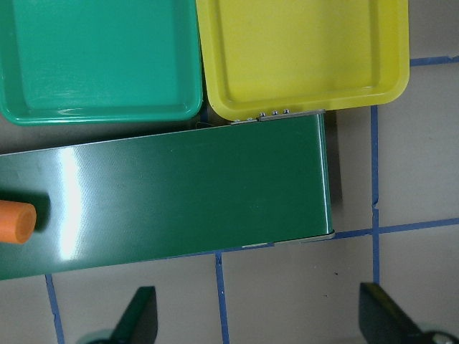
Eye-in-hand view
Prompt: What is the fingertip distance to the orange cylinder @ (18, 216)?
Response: about 31.6 cm

